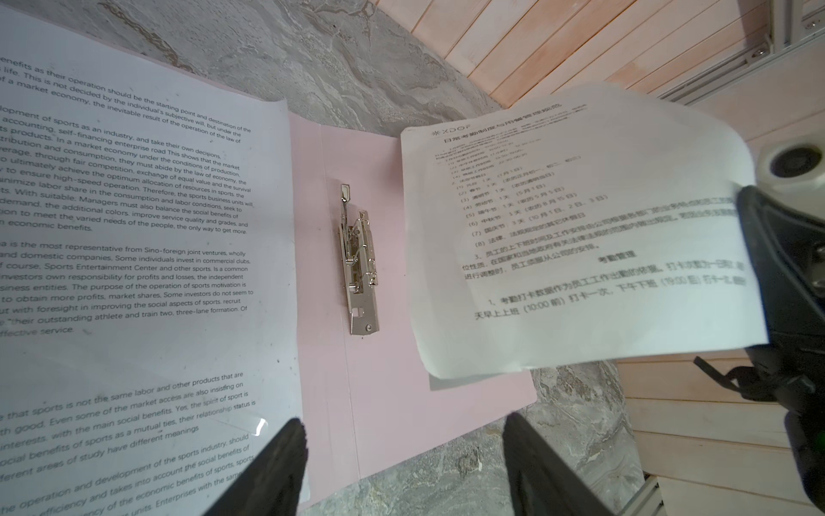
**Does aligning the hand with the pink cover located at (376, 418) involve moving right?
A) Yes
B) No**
B)

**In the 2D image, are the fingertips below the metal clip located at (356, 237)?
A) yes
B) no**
A)

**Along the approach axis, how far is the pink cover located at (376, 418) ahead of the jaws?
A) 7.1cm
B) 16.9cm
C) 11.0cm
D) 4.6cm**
C)

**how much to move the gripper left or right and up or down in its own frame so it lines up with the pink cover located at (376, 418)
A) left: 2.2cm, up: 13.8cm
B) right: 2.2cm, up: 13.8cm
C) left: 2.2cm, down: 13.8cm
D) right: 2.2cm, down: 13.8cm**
C)

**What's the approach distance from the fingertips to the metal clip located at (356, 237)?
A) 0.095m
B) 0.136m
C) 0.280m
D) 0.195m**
D)

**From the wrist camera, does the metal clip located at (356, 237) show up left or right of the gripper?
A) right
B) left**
B)

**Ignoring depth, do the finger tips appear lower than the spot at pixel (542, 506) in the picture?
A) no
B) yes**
A)

